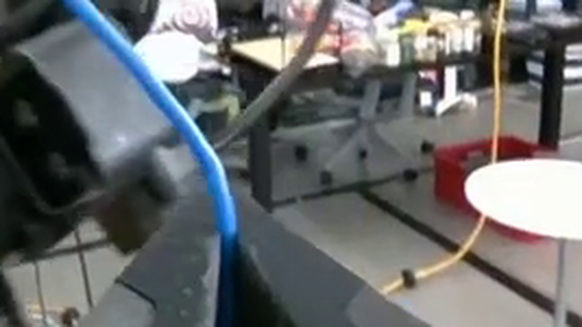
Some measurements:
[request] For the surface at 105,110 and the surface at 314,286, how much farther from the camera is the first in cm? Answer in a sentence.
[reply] I'd say 11 cm.
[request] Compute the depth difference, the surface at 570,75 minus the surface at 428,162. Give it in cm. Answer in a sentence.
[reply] The surface at 570,75 sits 87 cm further back.
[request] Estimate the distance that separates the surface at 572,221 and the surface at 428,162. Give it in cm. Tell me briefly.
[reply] About 201 cm.
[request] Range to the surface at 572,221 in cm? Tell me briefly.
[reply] Looks like 159 cm.
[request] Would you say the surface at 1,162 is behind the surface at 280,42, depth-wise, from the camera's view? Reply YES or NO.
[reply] NO
